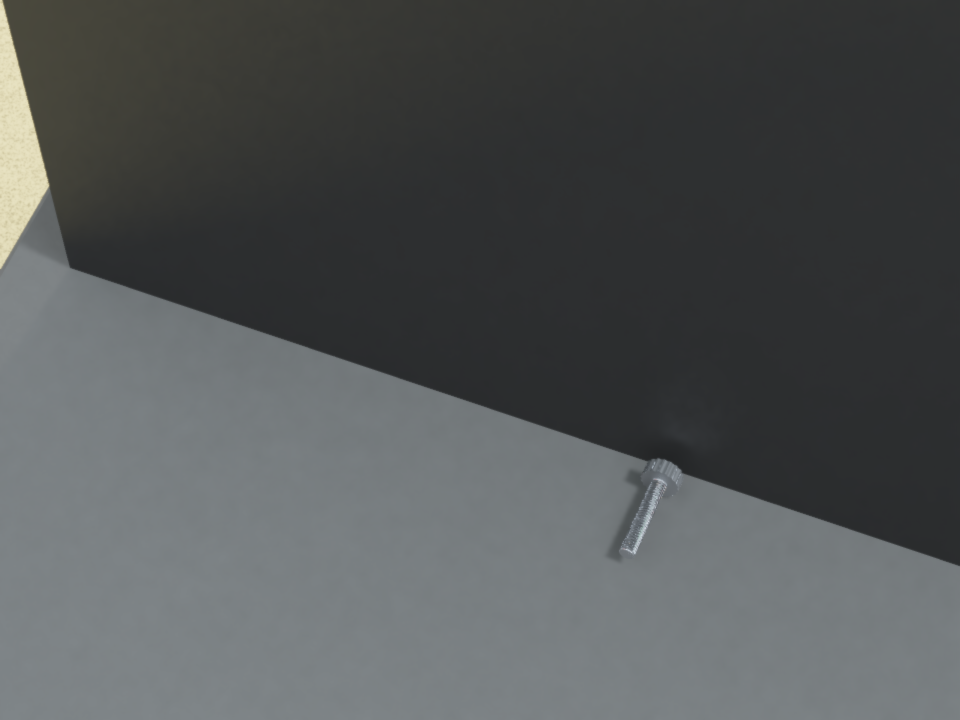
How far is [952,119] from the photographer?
238 mm

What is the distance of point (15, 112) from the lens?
1.244 metres

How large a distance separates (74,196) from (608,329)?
0.345 feet

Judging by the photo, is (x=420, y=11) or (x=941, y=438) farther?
(x=941, y=438)

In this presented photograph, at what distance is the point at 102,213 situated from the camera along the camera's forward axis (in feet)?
1.088

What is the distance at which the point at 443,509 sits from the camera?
317mm

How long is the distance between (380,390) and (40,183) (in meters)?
0.922

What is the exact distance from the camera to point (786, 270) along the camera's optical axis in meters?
0.272

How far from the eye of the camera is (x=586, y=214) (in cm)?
28.0

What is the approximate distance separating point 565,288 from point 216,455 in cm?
7.4

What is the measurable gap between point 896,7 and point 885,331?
6.2 cm

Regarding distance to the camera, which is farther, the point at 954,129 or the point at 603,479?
the point at 603,479

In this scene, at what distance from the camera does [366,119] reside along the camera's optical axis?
28.3 centimetres

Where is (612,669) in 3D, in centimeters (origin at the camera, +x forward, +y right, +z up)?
(29.9, 2.2, -5.2)

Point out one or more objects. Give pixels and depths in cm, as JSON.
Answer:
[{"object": "bolt", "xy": [657, 486], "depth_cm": 31.5}]

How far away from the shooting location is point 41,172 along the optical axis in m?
1.209

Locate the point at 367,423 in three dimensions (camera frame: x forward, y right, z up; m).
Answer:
(0.329, -0.021, -0.012)

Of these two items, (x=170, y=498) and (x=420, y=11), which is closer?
(x=420, y=11)
